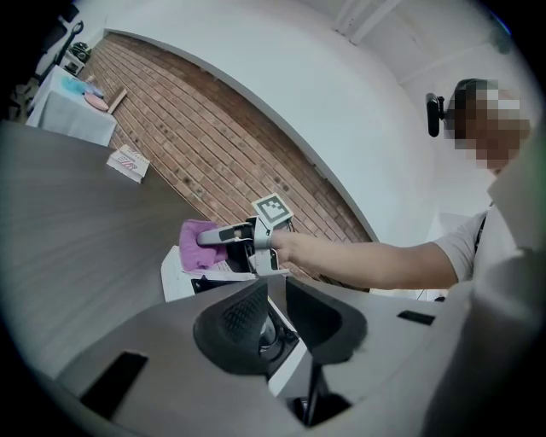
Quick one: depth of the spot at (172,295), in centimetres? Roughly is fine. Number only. 18
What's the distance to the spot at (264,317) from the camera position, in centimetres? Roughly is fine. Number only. 10
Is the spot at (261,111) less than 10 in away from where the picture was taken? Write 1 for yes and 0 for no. 0
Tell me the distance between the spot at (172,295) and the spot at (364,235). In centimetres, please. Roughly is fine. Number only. 122
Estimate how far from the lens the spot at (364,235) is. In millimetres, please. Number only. 951
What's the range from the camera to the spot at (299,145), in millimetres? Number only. 680
